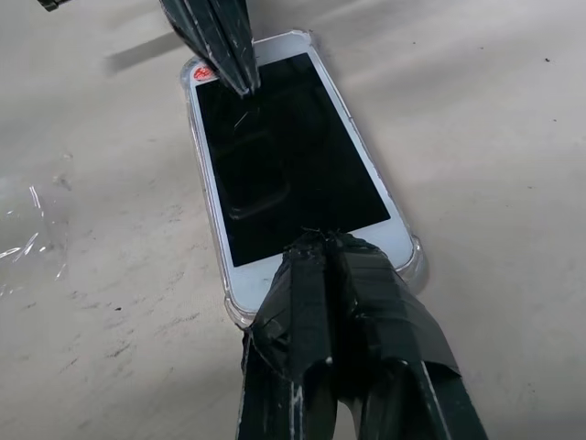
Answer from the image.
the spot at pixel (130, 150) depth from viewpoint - 0.15 m.
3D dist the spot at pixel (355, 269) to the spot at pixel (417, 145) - 0.07 m.
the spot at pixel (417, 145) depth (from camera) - 0.13 m.
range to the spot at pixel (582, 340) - 0.09 m.
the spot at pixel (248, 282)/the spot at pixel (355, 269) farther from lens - The spot at pixel (248, 282).
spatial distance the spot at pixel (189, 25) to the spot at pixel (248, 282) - 0.09 m.
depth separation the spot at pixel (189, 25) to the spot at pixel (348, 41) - 0.02 m.
